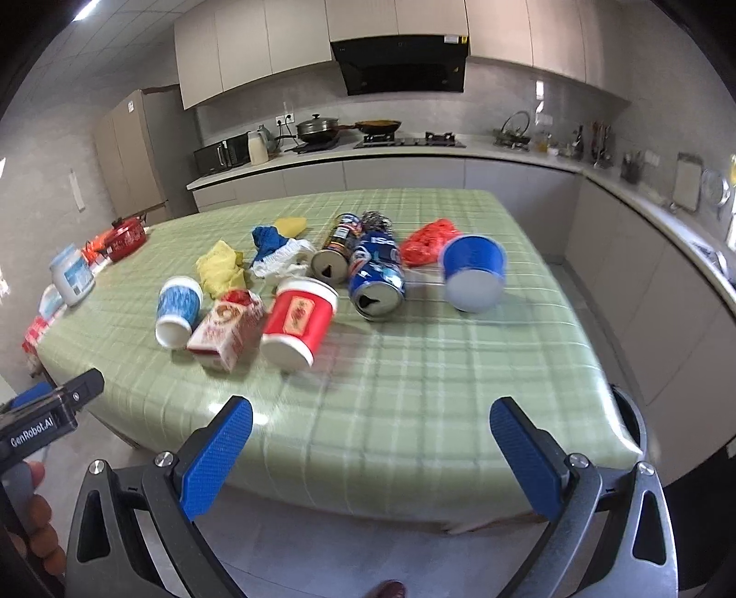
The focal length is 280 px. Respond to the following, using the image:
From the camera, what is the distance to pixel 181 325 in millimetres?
288

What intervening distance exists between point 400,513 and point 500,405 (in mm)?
187

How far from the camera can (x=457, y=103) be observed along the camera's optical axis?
1.600 metres

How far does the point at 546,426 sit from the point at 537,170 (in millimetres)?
1821

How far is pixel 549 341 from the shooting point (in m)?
0.265

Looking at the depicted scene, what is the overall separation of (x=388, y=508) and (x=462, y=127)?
7.642 ft

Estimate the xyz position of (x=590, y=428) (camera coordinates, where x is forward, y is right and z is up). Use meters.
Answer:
(0.183, 0.200, -0.102)

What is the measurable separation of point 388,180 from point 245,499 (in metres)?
1.866

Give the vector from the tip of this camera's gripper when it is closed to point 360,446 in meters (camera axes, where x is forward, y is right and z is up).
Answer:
(0.080, -0.009, -0.068)

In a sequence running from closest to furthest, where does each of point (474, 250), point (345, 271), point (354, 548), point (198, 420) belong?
point (198, 420)
point (474, 250)
point (345, 271)
point (354, 548)

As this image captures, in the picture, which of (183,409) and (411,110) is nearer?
(183,409)

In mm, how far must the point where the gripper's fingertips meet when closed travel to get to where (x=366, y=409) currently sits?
114

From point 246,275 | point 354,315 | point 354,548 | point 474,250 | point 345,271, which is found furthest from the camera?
point 354,548

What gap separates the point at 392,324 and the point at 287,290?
0.119m

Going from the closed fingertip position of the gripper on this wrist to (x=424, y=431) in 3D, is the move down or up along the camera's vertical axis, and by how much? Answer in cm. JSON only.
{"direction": "down", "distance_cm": 5.7}

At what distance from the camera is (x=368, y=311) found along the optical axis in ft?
1.013

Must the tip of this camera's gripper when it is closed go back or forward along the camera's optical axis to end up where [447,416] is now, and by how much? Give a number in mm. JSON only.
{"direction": "forward", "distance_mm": 92}

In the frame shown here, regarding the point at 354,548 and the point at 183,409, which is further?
the point at 354,548

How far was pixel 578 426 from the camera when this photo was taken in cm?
18.9

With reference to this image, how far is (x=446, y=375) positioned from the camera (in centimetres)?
25.4

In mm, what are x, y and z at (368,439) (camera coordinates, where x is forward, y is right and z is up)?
(213, -2, -99)

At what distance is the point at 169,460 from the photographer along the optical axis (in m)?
0.064

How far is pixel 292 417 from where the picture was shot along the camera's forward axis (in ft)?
0.765

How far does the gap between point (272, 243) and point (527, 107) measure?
7.538ft

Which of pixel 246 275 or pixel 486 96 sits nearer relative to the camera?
pixel 246 275

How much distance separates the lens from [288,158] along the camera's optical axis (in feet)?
5.525

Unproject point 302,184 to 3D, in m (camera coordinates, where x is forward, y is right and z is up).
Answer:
(1.715, -0.454, 0.885)
